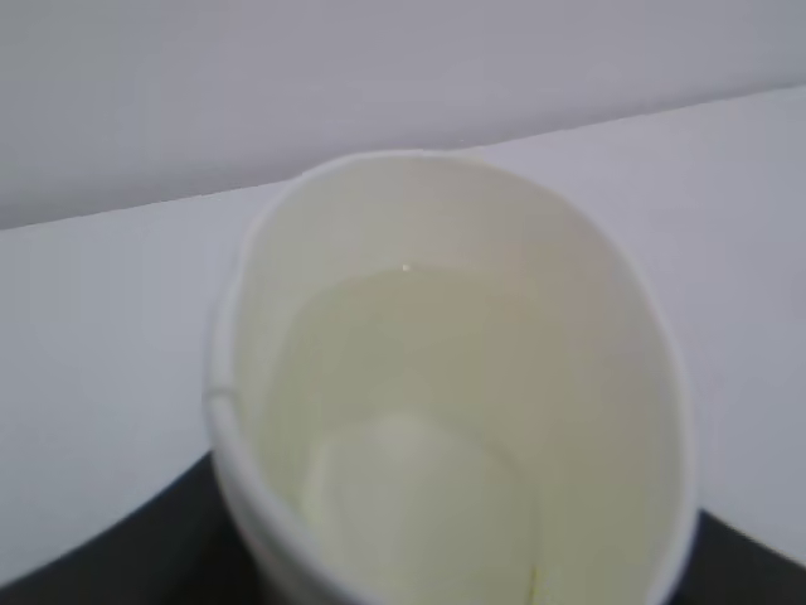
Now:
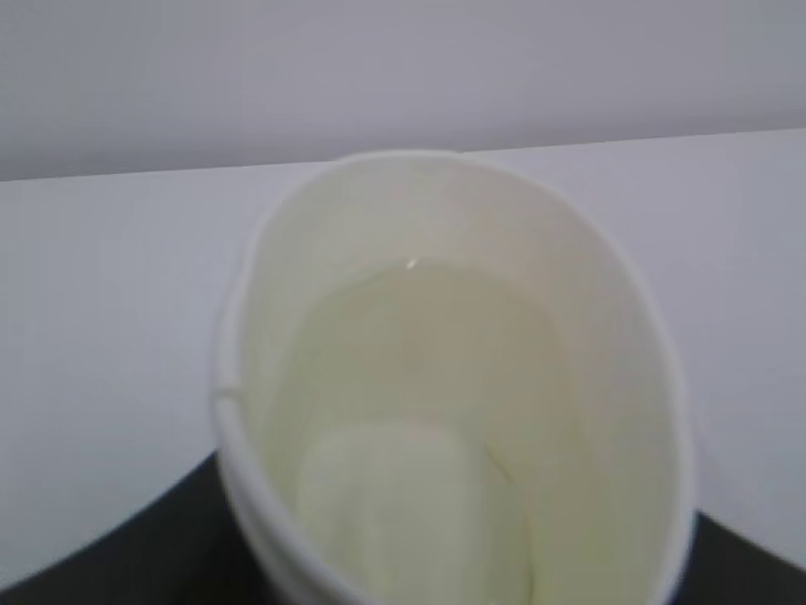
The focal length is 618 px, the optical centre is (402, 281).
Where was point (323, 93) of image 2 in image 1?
[80, 146]
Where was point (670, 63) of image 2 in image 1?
[429, 90]
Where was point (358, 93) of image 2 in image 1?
[121, 142]
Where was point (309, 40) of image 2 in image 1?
[53, 93]
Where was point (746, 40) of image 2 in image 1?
[490, 65]
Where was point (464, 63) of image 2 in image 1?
[230, 104]
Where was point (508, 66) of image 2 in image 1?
[276, 103]
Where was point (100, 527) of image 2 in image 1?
out of view
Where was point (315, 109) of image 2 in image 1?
[75, 162]
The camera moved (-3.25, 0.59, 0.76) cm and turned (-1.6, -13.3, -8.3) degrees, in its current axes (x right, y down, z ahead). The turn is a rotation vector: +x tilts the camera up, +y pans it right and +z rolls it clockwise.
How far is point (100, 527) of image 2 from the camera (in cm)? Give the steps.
Match in image 1: out of view, so can't triangulate
Depth by eye ≈ 16.5 cm
